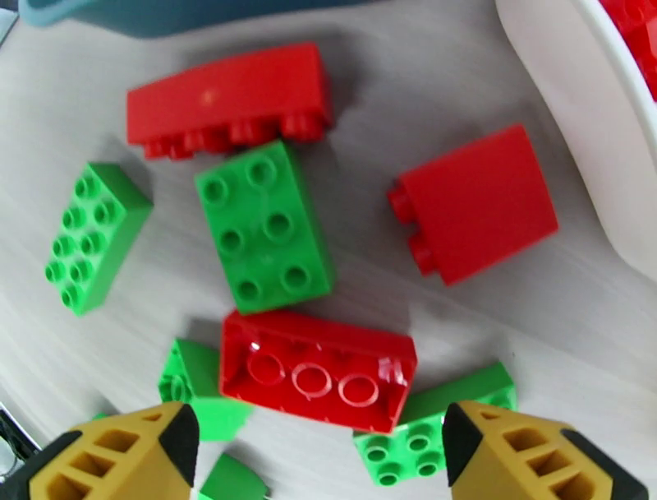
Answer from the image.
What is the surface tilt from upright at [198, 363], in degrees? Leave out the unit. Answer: 1
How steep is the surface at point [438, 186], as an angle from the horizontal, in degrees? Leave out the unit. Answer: 3
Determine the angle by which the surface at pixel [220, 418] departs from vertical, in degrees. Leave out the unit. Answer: 46
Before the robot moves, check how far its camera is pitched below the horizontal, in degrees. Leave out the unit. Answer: 77
